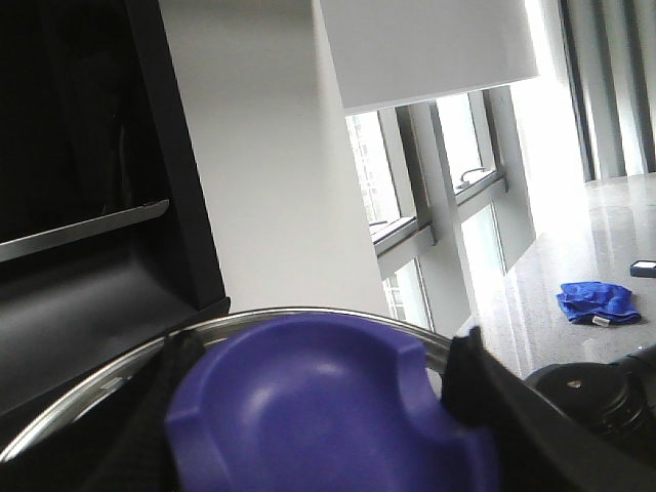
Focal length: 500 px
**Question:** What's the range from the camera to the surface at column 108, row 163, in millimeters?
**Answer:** 433 millimeters

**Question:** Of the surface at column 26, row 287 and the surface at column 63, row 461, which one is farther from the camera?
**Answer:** the surface at column 26, row 287

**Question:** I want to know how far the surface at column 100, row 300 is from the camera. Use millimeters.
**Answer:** 412 millimeters

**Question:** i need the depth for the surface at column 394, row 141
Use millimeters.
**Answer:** 1686 millimeters

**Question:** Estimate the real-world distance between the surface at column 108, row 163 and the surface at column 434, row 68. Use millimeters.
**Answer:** 1075 millimeters

